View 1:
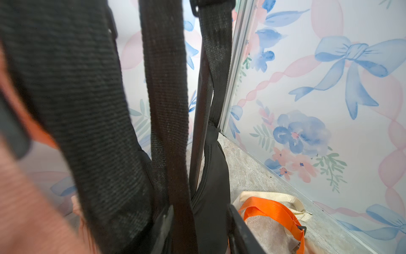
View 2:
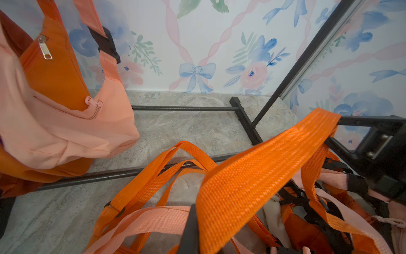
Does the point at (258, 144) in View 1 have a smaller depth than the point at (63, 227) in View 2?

nope

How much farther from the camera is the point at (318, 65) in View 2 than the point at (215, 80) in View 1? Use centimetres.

48.3 cm

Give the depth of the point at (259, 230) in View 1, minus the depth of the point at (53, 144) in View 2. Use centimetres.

23.0 cm

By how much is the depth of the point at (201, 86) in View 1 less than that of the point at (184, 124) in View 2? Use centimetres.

29.5 cm

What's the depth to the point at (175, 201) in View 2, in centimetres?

30.0 cm

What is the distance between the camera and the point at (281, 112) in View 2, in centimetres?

65.3 cm

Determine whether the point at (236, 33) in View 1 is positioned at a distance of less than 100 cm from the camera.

yep

